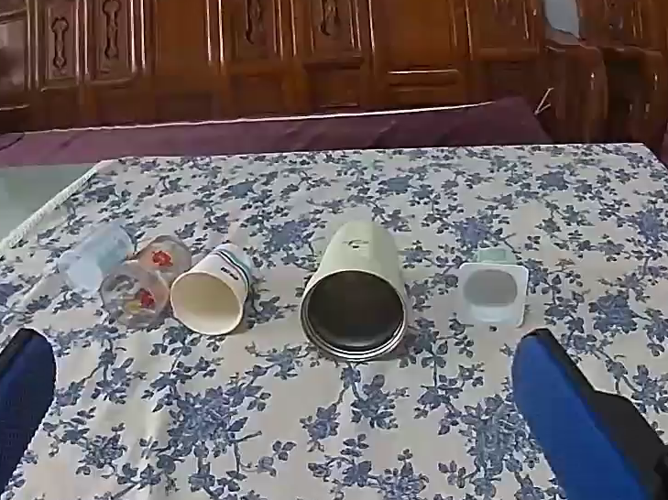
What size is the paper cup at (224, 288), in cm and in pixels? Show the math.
Real span ≈ 9.0 cm
Edges: (181, 322), (252, 268)
Apparent span = √((252 - 181)² + (322 - 268)²) = 89 px
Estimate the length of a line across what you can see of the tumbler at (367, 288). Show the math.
Real span ≈ 8.9 cm
Edges: (302, 301), (404, 281)
Apparent span = √((404 - 302)² + (301 - 281)²) = 104 px
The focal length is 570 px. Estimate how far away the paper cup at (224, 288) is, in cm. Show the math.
Depth = focal length × real span / apparent span = 570 × 9.0 / 89 = 57.6 cm
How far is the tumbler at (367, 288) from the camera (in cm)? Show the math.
Depth = focal length × real span / apparent span = 570 × 8.9 / 104 = 48.8 cm
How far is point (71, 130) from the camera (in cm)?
176.6
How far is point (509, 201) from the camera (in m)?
0.710
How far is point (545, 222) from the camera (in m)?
0.644
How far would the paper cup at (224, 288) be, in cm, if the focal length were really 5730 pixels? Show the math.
Depth = focal length × real span / apparent span = 5730 × 9.0 / 89 = 579.4 cm
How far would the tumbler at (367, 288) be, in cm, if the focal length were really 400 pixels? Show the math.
Depth = focal length × real span / apparent span = 400 × 8.9 / 104 = 34.2 cm
